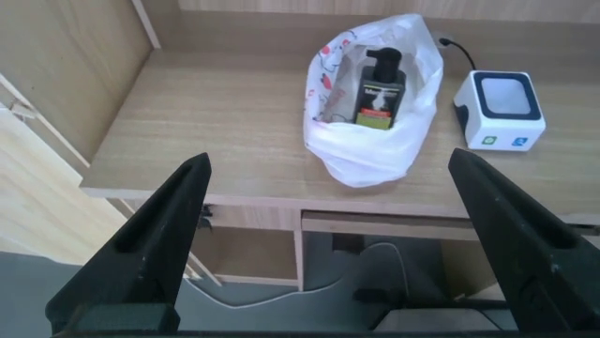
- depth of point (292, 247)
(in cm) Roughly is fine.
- It's roughly 99 cm from the lens.
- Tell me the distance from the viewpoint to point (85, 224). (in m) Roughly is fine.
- Somewhere near 0.68 m.
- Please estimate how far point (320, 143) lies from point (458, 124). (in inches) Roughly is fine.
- About 10 in apart.
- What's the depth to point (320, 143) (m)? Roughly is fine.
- It's roughly 0.40 m from the lens.
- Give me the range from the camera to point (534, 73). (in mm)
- Around 576 mm.
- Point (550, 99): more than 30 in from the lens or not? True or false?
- false
